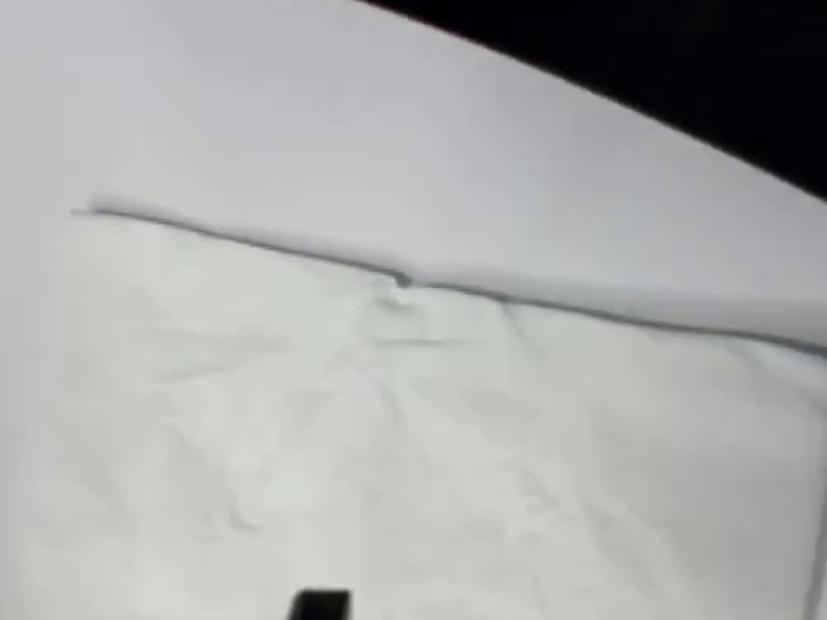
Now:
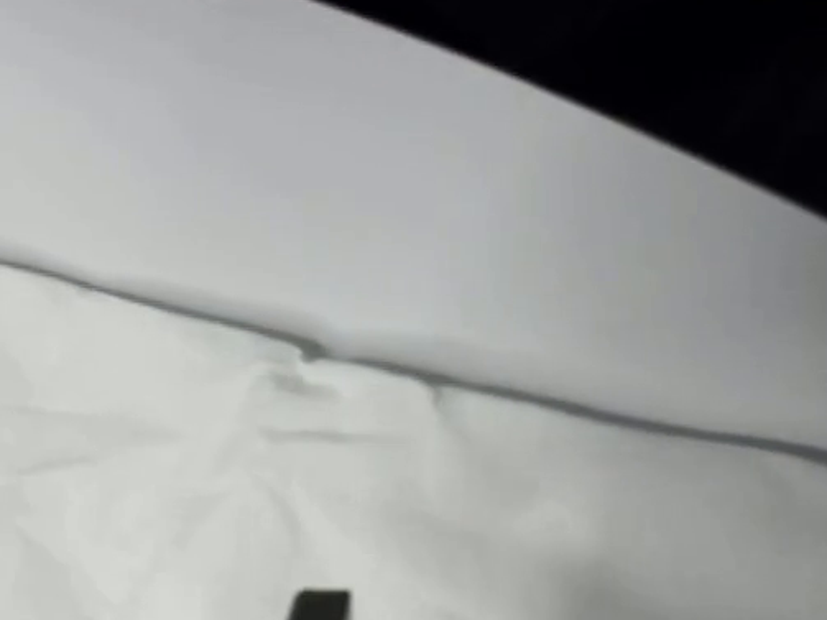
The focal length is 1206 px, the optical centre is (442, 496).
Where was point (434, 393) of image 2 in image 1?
[503, 308]
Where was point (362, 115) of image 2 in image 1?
[432, 100]
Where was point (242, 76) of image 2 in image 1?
[331, 68]
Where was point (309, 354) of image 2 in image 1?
[401, 282]
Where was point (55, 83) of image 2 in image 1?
[168, 70]
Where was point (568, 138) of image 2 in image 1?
[592, 119]
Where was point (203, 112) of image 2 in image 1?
[300, 95]
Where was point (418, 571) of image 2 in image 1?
[494, 437]
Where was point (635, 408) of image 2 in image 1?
[649, 313]
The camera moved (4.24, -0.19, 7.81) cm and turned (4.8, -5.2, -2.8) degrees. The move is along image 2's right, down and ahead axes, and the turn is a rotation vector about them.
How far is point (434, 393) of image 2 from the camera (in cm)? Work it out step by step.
In image 1: (503, 308)
Lens distortion: small
With the camera's turn undone = (503, 308) rotated by (-4.8, 5.2, 2.8) degrees = (619, 415)
Disparity in x = 619 − 434 = 185 px
Pixels from centre = 619 − 442 = 177 px
Depth = (focal length × move right − pixels from centre × move ahead) ÷ disparity = (1206 × 4.24 − 177 × 7.81) ÷ 185 = (5113.44 − 1382.37) ÷ 185 = 3731.07 ÷ 185 = 20.2 cm
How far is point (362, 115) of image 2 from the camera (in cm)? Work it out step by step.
In image 1: (432, 100)
Lens distortion: small
With the camera's turn undone = (432, 100) rotated by (-4.8, 5.2, 2.8) degrees = (557, 210)
Disparity in x = 557 − 362 = 195 px
Pixels from centre = 557 − 442 = 115 px
Depth = (focal length × move right − pixels from centre × move ahead) ÷ disparity = (1206 × 4.24 − 115 × 7.81) ÷ 195 = (5113.44 − 898.15) ÷ 195 = 4215.29 ÷ 195 = 21.6 cm
